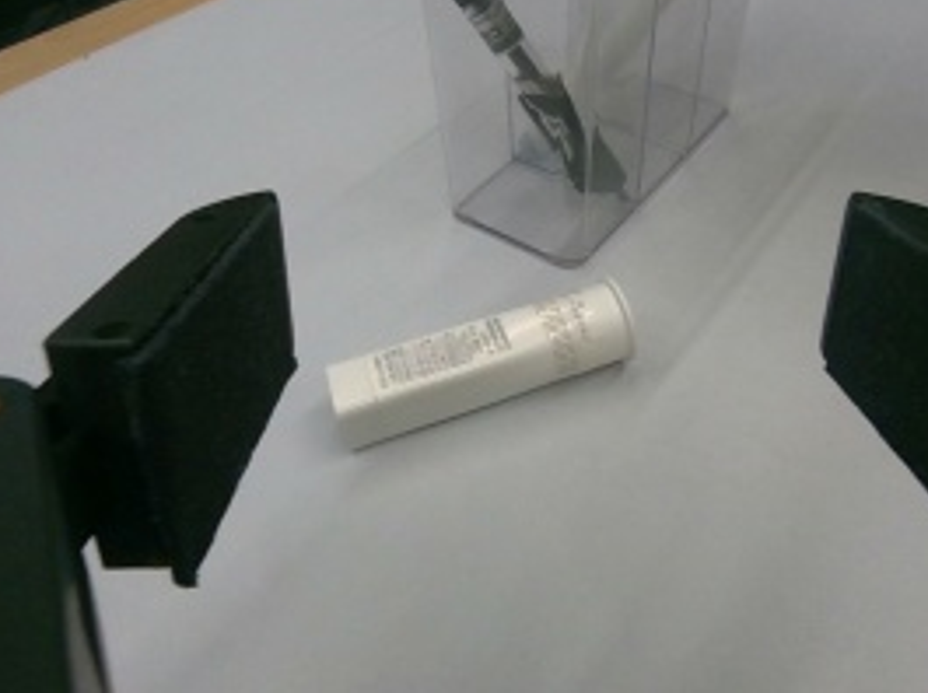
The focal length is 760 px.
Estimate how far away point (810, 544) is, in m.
0.19
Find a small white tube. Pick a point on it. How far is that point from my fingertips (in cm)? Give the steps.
Where the fingertips would meet: pixel (538, 240), depth ≈ 10.8 cm
Small white tube: pixel (456, 369), depth ≈ 21.4 cm
Ahead = object depth - fingertip depth = 21.4 - 10.8 = 10.6 cm
Right of the fingertips ≈ -1.8 cm
Down from the fingertips ≈ 3.2 cm
Distance = √(ahead² + right² + down²) = √(10.6² + (-1.8)² + 3.2²) = 11.2 cm
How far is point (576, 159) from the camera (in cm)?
24.0
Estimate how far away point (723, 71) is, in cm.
30.7
